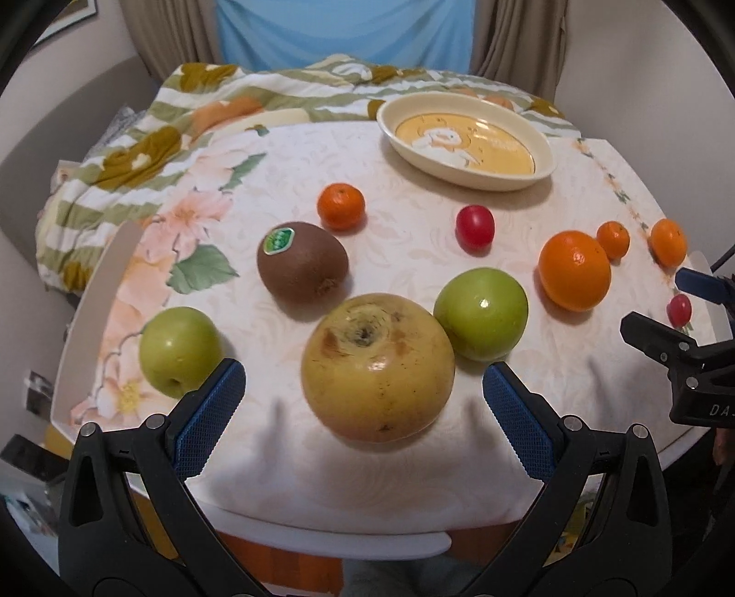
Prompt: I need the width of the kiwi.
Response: 56 millimetres

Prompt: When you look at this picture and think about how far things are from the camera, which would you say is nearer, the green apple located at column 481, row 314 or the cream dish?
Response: the green apple

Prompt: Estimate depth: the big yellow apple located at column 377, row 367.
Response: 99 millimetres

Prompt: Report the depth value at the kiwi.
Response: 153 millimetres

